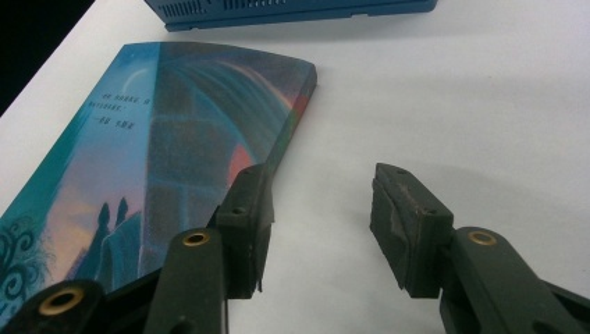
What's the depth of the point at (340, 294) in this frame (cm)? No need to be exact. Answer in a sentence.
The point at (340, 294) lies at roughly 12 centimetres from the camera.
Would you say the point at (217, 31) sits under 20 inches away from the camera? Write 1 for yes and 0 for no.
1
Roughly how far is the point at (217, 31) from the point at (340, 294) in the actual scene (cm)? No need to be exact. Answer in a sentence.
The segment joining the point at (217, 31) and the point at (340, 294) has a length of 24 centimetres.
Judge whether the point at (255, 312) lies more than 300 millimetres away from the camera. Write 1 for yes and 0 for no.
0
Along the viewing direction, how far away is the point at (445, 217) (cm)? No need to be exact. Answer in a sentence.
In camera coordinates, the point at (445, 217) has a depth of 7 centimetres.
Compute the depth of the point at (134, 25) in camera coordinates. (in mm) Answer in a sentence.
The point at (134, 25) sits 348 millimetres from the camera.
